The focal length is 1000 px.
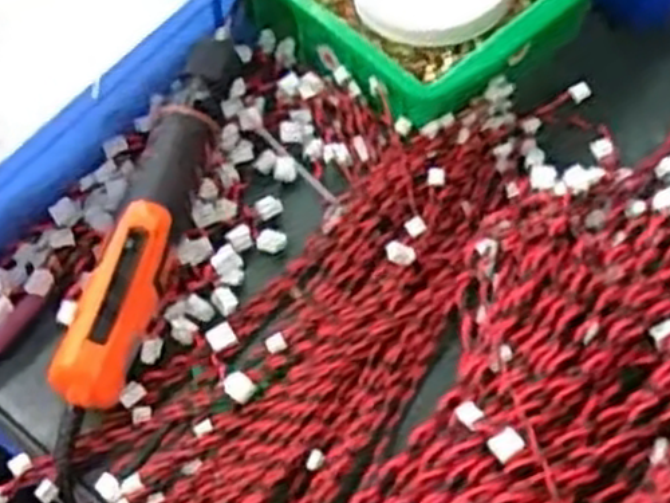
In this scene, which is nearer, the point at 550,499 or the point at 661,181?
the point at 550,499

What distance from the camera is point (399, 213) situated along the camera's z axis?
1.994ft

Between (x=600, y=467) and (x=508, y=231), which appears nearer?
(x=600, y=467)

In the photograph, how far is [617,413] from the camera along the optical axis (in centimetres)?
53.4

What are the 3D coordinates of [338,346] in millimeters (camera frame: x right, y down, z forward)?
(2, 53, 564)

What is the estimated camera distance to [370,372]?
0.56 metres

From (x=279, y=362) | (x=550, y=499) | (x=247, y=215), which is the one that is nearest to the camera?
(x=550, y=499)

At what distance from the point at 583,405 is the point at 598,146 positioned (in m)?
0.18

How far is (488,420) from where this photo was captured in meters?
0.53

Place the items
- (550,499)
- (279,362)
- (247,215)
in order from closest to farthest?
(550,499) → (279,362) → (247,215)

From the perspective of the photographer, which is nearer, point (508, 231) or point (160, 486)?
point (160, 486)

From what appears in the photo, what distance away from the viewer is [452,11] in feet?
2.02

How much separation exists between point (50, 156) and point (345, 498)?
0.842 ft

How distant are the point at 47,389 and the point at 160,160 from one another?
146 mm

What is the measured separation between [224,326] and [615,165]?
0.26 m

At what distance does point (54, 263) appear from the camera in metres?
0.59

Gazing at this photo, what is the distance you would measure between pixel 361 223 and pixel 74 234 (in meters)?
0.17

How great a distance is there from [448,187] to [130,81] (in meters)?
0.20

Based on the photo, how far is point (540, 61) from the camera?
68.0cm

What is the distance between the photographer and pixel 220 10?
2.027ft

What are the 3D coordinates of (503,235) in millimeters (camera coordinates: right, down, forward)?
(98, -10, 591)

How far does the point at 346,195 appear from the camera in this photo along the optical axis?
0.61m

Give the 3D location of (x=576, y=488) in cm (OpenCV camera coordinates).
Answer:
(12.1, 11.9, 51.2)
